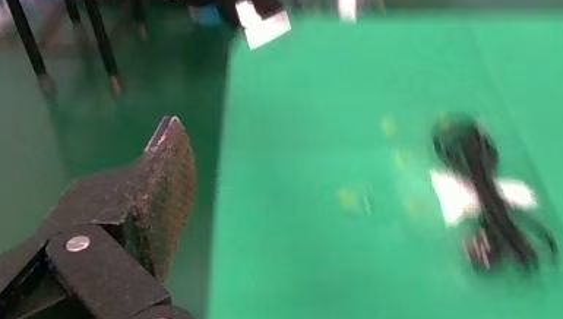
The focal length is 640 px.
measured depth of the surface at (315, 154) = 0.735 m
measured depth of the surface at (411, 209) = 0.665 m
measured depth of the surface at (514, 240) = 0.613 m
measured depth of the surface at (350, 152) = 0.734 m
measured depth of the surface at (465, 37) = 0.886 m
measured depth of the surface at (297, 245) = 0.646 m
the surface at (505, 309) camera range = 0.574 m
